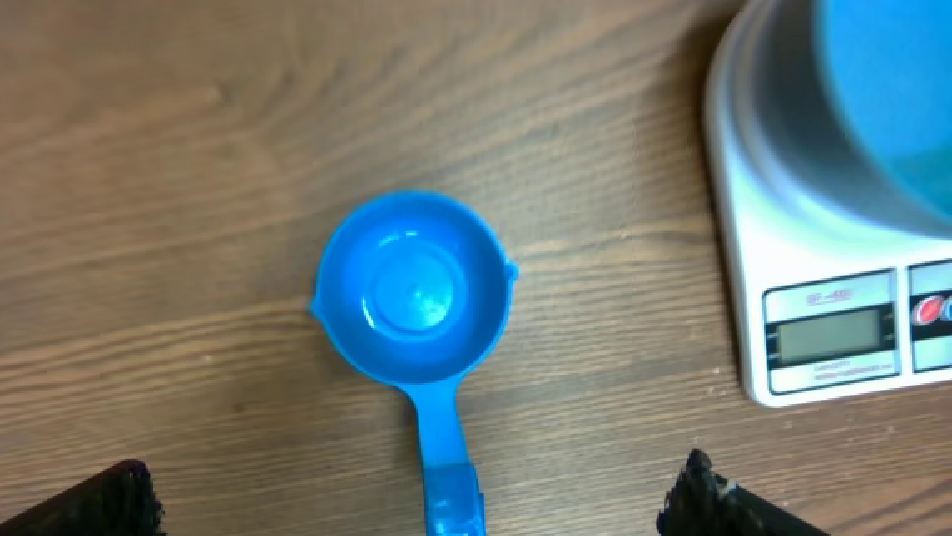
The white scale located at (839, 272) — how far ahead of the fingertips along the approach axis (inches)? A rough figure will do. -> 7 inches
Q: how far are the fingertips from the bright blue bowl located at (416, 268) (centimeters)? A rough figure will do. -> 20 centimeters
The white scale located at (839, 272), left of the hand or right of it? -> right
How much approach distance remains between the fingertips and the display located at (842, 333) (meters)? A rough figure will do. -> 0.17 meters
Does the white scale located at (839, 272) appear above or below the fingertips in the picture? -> above
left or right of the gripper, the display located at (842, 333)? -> right
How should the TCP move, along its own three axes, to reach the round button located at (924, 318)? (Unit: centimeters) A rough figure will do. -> 26 centimeters right, 6 centimeters down, 17 centimeters forward
